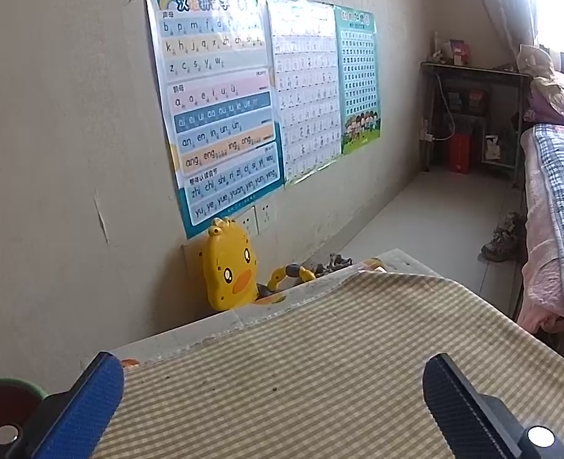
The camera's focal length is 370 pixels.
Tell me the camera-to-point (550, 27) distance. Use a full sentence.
From where the picture was taken, point (550, 27) is about 176.2 cm away.
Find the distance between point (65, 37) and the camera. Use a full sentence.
From where the picture was taken, point (65, 37) is about 50.4 cm away.
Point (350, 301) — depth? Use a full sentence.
Point (350, 301) lies at roughly 51.1 cm from the camera.
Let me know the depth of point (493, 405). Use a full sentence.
Point (493, 405) is at a depth of 7.3 cm.
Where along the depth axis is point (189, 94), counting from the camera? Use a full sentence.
Point (189, 94) is at a depth of 76.8 cm.
